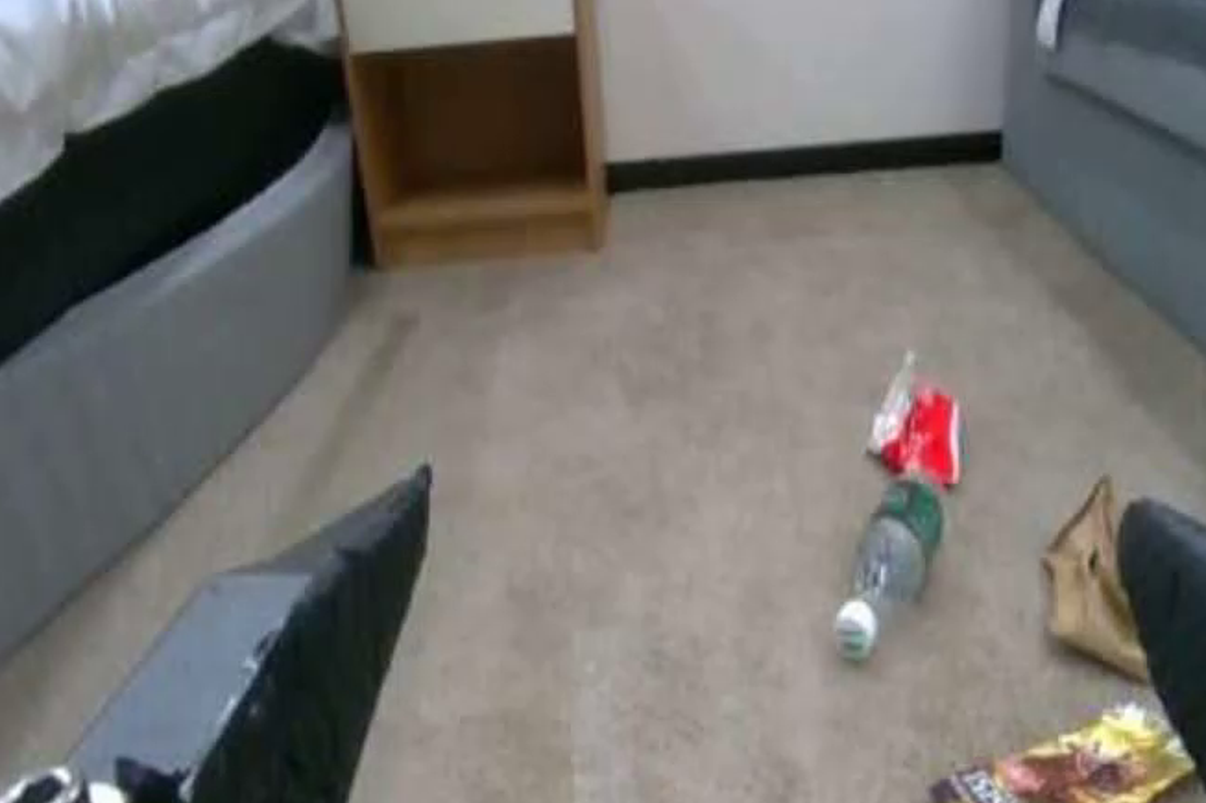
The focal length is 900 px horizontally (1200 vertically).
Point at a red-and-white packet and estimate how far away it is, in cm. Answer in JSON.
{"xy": [916, 432], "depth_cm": 97.6}
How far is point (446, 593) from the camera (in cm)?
83.9
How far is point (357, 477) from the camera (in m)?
1.013
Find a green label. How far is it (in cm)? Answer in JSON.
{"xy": [909, 497], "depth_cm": 78.3}
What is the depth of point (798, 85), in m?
1.806
